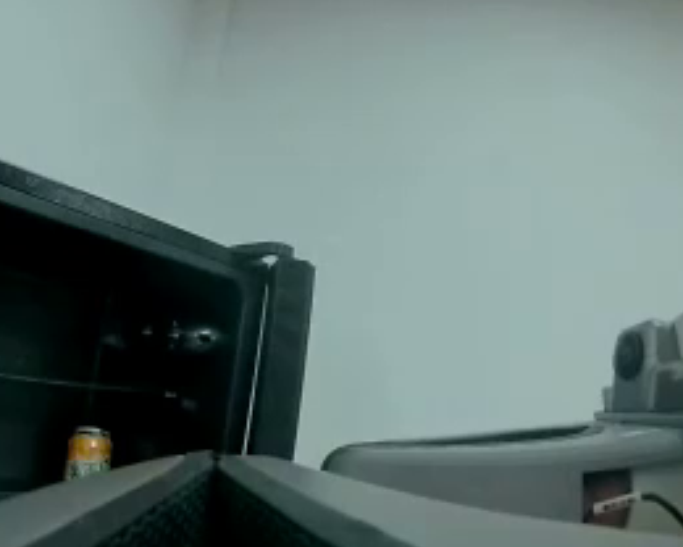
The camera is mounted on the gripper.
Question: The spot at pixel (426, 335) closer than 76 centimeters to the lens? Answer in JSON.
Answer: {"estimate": false}

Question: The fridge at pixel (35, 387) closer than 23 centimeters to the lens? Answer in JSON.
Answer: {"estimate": false}

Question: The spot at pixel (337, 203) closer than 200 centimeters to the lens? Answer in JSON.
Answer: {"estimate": true}

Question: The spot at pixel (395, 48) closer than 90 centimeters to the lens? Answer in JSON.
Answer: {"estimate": false}

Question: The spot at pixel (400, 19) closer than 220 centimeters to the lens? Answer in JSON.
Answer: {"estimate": true}

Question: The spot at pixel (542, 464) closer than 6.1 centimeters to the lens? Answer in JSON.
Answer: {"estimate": false}

